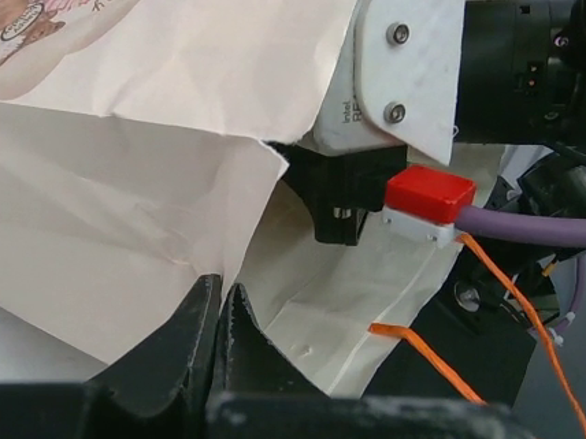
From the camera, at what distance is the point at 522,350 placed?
0.516 m

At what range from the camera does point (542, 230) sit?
0.144 m

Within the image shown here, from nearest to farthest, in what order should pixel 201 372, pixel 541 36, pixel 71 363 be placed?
pixel 201 372
pixel 541 36
pixel 71 363

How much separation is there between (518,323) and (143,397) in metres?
0.523

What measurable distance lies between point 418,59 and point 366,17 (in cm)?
1.8

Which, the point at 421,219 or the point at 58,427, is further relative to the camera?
the point at 421,219

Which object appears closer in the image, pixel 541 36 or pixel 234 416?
pixel 234 416

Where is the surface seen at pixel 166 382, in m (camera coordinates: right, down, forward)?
(-0.019, 0.024, 0.077)

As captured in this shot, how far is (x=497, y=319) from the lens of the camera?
20.42 inches

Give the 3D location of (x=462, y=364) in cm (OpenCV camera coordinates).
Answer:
(14.2, 12.3, 46.9)

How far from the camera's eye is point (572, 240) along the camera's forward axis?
0.472 ft

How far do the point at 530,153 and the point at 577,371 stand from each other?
0.222 meters

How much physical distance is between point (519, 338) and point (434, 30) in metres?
0.450

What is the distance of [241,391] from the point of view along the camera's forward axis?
0.074 metres

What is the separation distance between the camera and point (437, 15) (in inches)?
5.50

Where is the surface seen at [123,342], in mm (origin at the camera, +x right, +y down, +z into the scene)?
(-61, 45, 189)

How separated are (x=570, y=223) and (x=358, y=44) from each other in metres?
0.071

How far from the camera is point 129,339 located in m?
0.187

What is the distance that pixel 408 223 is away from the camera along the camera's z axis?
150 mm

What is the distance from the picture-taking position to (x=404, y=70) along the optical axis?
0.139m

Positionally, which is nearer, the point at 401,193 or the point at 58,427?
the point at 58,427

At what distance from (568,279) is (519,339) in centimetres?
12.4

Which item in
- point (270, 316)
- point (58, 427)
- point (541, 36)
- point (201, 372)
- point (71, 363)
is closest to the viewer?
point (58, 427)
